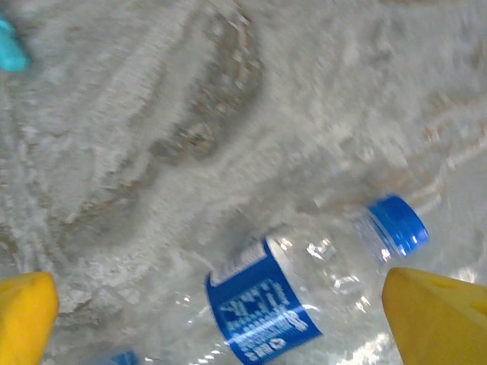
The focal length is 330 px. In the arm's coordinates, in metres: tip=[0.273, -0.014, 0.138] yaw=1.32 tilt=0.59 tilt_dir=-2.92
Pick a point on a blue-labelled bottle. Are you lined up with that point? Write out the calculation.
Blue-labelled bottle: at (279, 297)
Going straight down, the gripper lands at: (268, 240)
Error right in the image ~ 0.007 m
Error up in the image ~ -0.025 m
Image right, in the arm's axes = (cos(yaw), sin(yaw)) = (cos(1.32), sin(1.32)) = (0.248, 0.969)
Image up, in the arm's axes = (-sin(yaw), cos(yaw)) = (-0.969, 0.248)
Move = error right * image right + error up * image up = 0.007 * (0.248, 0.969) + (-0.025) * (-0.969, 0.248) = (0.026, 0.001) m
New position = tip + move = (0.273, -0.014) + (0.026, 0.001) = (0.299, -0.013) m
Distance to move = sqrt(0.026**2 + 0.001**2) = 0.026 m
Lined up (within 0.02 m)? 0.026 >= 0.02, so no
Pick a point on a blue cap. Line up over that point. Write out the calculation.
Blue cap: at (400, 221)
Going straight down, the gripper lands at: (268, 240)
Error right in the image ~ 0.065 m
Error up in the image ~ 0.009 m
Image right, in the arm's axes = (cos(yaw), sin(yaw)) = (cos(1.32), sin(1.32)) = (0.248, 0.969)
Image up, in the arm's axes = (-sin(yaw), cos(yaw)) = (-0.969, 0.248)
Move = error right * image right + error up * image up = 0.065 * (0.248, 0.969) + 0.009 * (-0.969, 0.248) = (0.007, 0.065) m
New position = tip + move = (0.273, -0.014) + (0.007, 0.065) = (0.280, 0.051) m
Distance to move = sqrt(0.007**2 + 0.065**2) = 0.065 m
Already lined up (within 0.02 m)? 0.065 >= 0.02, so no
